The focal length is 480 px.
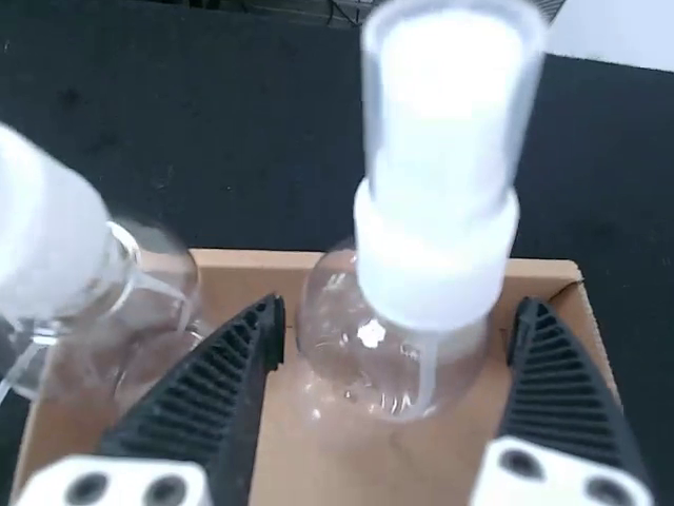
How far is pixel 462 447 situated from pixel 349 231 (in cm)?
9.5

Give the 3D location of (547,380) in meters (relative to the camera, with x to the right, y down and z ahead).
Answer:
(0.042, 0.026, 0.094)

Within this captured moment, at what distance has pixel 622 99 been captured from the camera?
26.0cm

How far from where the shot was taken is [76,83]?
0.734ft

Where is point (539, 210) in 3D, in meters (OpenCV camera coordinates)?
(0.096, -0.017, 0.221)

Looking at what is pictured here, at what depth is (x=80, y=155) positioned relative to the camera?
20.8cm

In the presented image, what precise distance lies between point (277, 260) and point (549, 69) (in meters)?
0.209

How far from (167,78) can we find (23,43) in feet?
0.244

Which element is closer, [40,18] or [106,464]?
[106,464]

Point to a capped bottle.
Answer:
(421,265)

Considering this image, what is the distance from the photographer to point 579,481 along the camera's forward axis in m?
0.071

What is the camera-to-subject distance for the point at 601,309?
20.2cm

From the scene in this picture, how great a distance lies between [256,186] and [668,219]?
193 millimetres

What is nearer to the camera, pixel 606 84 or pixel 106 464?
pixel 106 464

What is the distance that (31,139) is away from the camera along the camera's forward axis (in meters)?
0.209

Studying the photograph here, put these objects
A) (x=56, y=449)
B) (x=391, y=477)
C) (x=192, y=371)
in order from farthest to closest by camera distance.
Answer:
(x=391, y=477) → (x=56, y=449) → (x=192, y=371)

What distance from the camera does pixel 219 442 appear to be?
0.278 ft

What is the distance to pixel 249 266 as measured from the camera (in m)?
0.147
